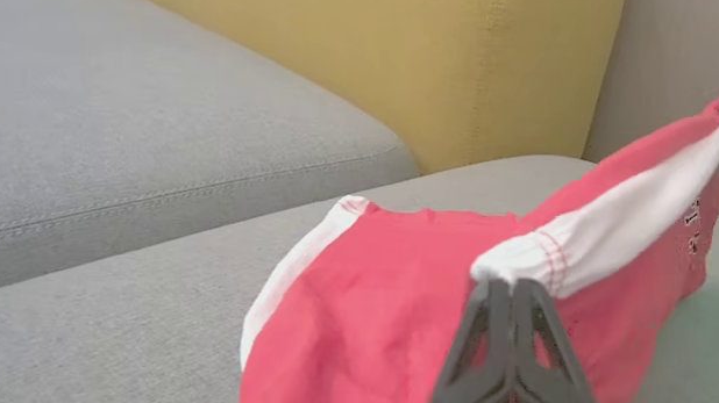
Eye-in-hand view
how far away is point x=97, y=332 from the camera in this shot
~31.0 cm
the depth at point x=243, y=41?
~108.0 cm
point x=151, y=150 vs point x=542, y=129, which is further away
Point x=542, y=129
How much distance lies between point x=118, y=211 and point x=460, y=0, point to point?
~42.9 cm
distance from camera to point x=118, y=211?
~52.8 cm
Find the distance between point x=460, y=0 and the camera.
~68.6 cm
